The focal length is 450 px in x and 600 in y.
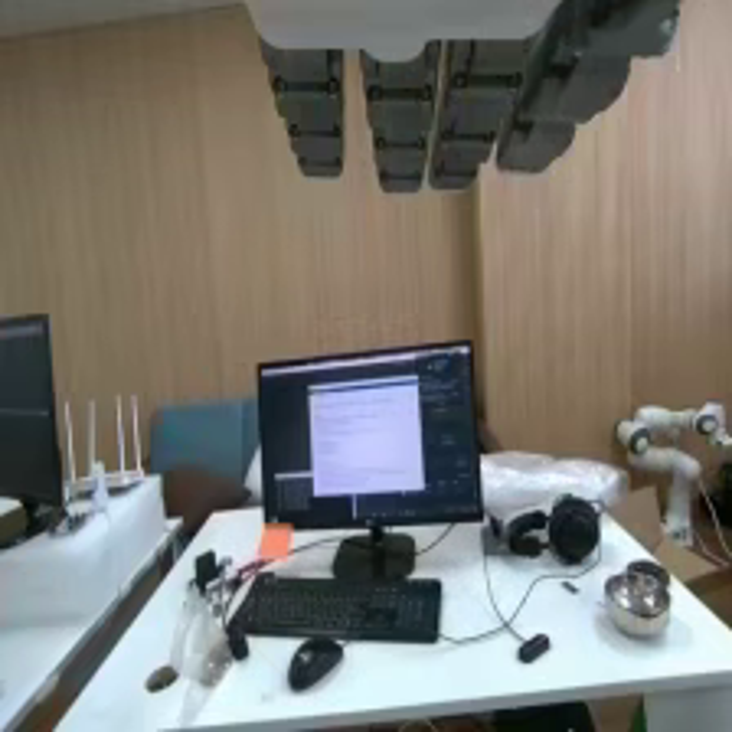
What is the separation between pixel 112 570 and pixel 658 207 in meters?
3.089

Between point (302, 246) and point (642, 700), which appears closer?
point (642, 700)

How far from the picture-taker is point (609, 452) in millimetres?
2648

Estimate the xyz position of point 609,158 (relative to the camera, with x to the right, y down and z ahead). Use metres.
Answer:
(1.352, -0.878, 2.519)

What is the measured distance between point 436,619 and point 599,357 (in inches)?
83.45

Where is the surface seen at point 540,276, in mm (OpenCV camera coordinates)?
(971, -378, 2554)

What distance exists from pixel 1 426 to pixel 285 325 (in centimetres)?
176.6

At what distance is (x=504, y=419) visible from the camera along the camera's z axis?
261.3cm

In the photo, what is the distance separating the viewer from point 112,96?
108.35 inches

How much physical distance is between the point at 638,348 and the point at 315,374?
96.54 inches

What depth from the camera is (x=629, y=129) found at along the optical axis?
2.673 meters

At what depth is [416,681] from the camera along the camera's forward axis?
2.560 feet

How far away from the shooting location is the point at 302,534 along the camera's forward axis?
4.220ft

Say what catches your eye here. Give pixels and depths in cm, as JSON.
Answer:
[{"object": "monitor", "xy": [370, 442], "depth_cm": 110.5}, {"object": "metal bowl", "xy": [638, 602], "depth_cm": 82.9}, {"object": "white desk", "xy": [488, 661], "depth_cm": 80.3}]

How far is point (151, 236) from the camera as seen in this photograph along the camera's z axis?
110.41 inches

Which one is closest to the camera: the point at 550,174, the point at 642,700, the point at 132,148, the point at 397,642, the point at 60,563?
the point at 397,642

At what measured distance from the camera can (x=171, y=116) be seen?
9.022ft

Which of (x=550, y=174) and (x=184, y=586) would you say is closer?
(x=184, y=586)
